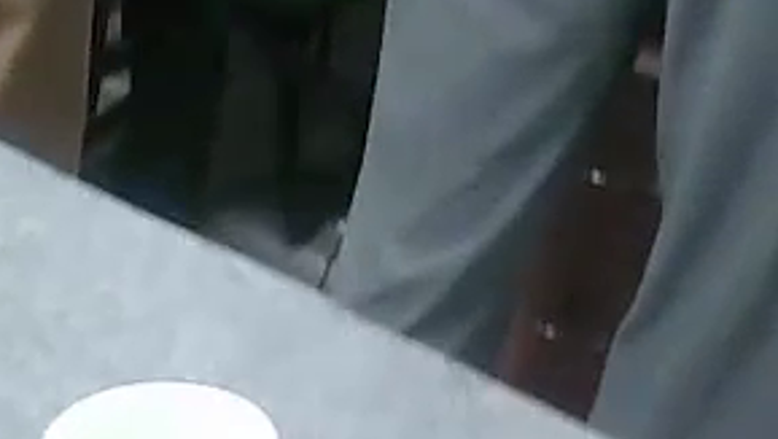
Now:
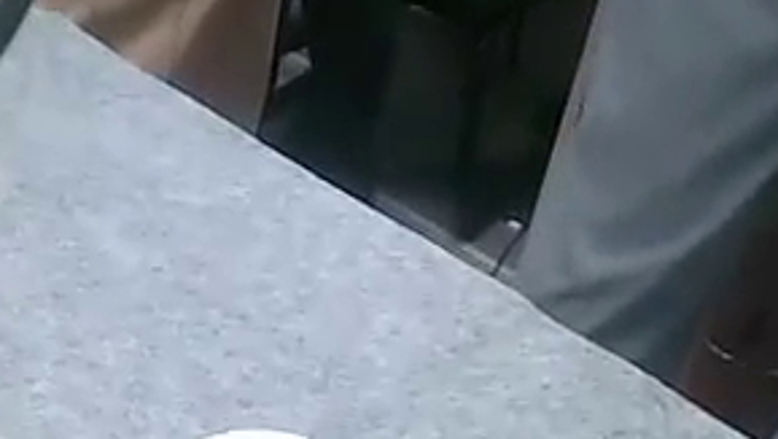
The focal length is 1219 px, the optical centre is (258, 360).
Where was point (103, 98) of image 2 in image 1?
out of view
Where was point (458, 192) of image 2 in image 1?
[284, 199]
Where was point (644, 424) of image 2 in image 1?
[451, 409]
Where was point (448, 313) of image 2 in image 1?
[254, 323]
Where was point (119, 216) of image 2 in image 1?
out of view
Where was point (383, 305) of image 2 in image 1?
[190, 321]
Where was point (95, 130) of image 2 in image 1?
out of view
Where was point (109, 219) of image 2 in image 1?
out of view
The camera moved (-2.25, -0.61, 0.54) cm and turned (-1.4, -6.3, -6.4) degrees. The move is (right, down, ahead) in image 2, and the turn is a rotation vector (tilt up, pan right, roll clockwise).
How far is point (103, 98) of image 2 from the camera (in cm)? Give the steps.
Match in image 1: out of view, so can't triangulate
Depth ~ 61.6 cm
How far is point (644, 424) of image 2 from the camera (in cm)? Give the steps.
Match in image 1: (451, 409)
Lens distortion: small
Corrected for the turn = (451, 409) rotated by (1.4, 6.3, 6.4) degrees = (586, 409)
Shift in x = 586 - 644 = -58 px
Pixels from centre = 586 - 258 = 328 px
Depth = (focal length * move right - pixels from centre * move ahead) / shift = (1219 * (-2.25) - 328 * 0.54) / (-58) = (-2742.75 - 177.12) / (-58) = -2919.87 / (-58) = 50.3 cm
